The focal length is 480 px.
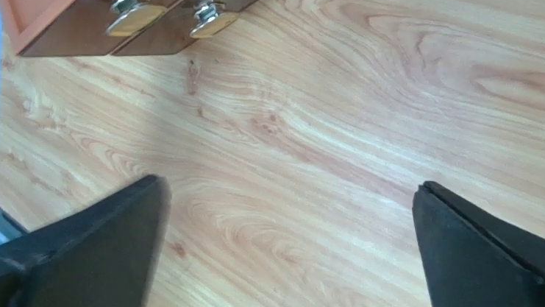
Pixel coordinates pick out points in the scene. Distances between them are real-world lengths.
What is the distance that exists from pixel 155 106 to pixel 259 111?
4.83 inches

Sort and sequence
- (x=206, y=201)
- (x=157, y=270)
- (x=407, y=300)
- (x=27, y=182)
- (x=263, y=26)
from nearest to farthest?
(x=407, y=300) → (x=263, y=26) → (x=206, y=201) → (x=157, y=270) → (x=27, y=182)

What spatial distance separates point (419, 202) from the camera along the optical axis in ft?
0.468

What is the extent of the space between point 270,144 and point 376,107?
0.098 metres

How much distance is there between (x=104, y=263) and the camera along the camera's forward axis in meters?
0.108

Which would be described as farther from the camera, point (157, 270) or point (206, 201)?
point (157, 270)

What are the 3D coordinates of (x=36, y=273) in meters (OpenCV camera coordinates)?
(-0.039, 0.020, 0.081)

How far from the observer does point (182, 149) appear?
1.473 feet

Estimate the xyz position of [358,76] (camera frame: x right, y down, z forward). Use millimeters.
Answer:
(62, -56, 337)

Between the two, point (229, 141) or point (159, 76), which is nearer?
point (229, 141)

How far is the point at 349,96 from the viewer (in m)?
0.343

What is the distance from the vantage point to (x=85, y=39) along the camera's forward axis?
32.3 cm

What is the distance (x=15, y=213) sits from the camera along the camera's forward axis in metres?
0.644

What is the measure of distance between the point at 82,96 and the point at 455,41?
39.5 centimetres

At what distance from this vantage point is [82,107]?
52.7 cm

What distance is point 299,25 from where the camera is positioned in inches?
14.07

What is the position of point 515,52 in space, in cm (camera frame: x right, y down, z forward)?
(14.7, -6.1, 27.7)

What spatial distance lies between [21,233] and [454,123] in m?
0.580

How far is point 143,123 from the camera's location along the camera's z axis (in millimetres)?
473

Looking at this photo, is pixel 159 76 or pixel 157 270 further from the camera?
pixel 157 270

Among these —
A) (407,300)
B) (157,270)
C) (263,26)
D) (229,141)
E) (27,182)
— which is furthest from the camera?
(27,182)

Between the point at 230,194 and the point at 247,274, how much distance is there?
0.239 ft
